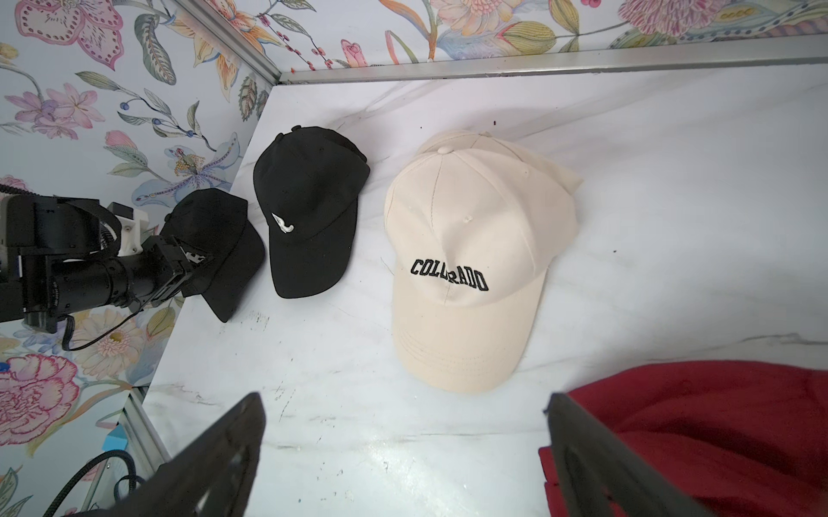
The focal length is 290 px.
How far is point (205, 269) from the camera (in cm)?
47.7
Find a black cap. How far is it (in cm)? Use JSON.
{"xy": [208, 223], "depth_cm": 48.5}
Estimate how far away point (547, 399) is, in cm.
27.2
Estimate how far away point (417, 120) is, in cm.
43.2
